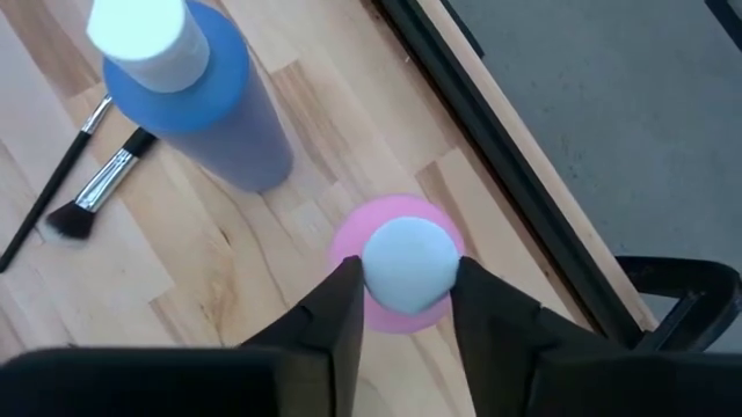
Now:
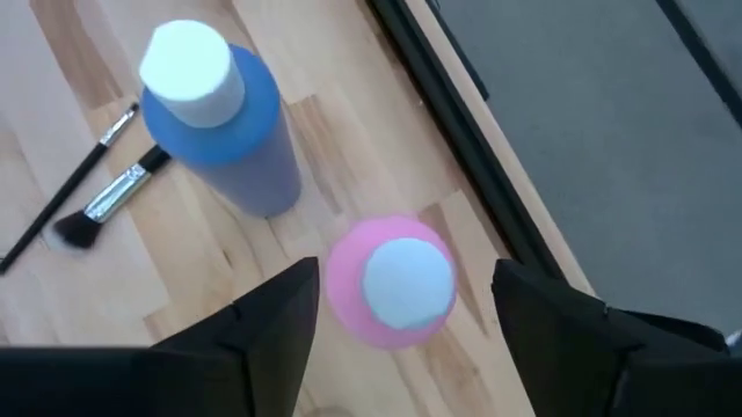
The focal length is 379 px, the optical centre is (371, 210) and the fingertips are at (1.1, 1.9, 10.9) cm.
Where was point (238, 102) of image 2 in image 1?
[203, 61]
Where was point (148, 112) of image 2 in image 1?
[110, 82]
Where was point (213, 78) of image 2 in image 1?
[169, 32]
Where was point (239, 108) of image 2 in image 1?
[205, 68]
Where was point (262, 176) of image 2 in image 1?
[245, 144]
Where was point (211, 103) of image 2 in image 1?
[172, 62]
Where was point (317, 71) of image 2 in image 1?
[297, 35]
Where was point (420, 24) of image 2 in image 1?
out of view
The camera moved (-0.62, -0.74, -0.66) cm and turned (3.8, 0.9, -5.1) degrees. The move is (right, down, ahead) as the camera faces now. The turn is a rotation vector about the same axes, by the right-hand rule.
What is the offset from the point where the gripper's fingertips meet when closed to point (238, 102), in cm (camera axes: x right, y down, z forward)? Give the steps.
Match in image 1: (203, 61)
Lens distortion: small
With the camera's turn undone = (203, 61) rotated by (-3.8, -0.9, 5.1) degrees = (213, 74)
Shift in y = 74 - 102 = -28 px
Pixels from centre = 74 - 210 = -136 px
Depth = (focal length × move down - pixels from centre × move ahead) / shift = (379 × (-0.74) - (-136) × (-0.66)) / (-28) = (-280.46 - 89.76) / (-28) = -370.22 / (-28) = 13.2 cm
Right of the camera = (x - centre x) × depth / focal length = (238 - 371) × 13.2 / 379 = -4.6 cm
Down from the camera = (y - centre y) × depth / focal length = (102 - 210) × 13.2 / 379 = -3.8 cm
From the fingertips = (right, down, depth) - fingertips = (-4.6, -3.8, 13.2) - (1.1, 1.9, 10.9) = (-5.7, -5.7, 2.3) cm
If I closed now, would that point be between the fingertips? no
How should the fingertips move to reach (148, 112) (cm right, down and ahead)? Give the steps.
Match in image 1: (110, 82)
Lens distortion: small
With the camera's turn undone = (110, 82) rotated by (-3.8, -0.9, 5.1) degrees = (118, 86)
Shift in x = 118 - 148 = -30 px
Pixels from centre = 118 - 371 = -253 px
Depth = (focal length × move right - pixels from centre × move ahead) / shift = (379 × (-0.62) - (-253) × (-0.66)) / (-30) = (-234.98 - 166.98) / (-30) = -401.96 / (-30) = 13.4 cm
Right of the camera = (x - centre x) × depth / focal length = (148 - 371) × 13.4 / 379 = -7.9 cm
Down from the camera = (y - centre y) × depth / focal length = (112 - 210) × 13.4 / 379 = -3.5 cm
From the fingertips = (right, down, depth) - fingertips = (-7.9, -3.5, 13.4) - (1.1, 1.9, 10.9) = (-9.0, -5.4, 2.5) cm
If I closed now, would that point be between the fingertips? no
